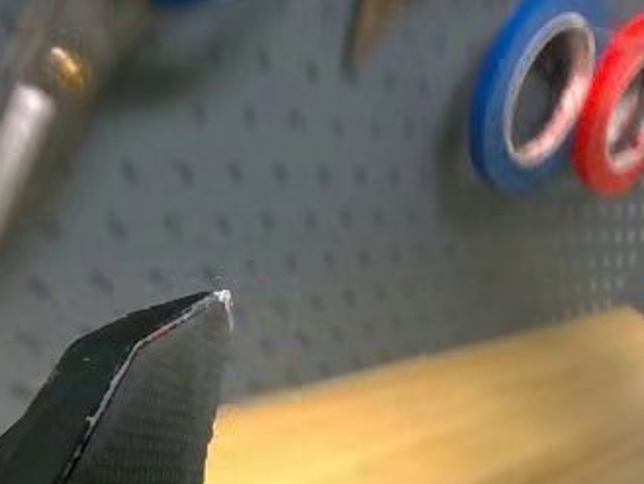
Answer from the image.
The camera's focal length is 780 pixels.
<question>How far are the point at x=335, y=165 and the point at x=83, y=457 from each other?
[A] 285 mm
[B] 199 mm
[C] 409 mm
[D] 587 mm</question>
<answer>A</answer>
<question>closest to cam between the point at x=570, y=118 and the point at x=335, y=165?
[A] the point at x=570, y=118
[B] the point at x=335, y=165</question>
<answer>B</answer>
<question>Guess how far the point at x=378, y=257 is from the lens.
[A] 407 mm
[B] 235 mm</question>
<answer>A</answer>
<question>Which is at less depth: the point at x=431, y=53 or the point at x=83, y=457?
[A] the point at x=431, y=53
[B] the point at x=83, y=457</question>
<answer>B</answer>
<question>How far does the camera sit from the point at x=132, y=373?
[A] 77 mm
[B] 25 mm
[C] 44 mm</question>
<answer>A</answer>
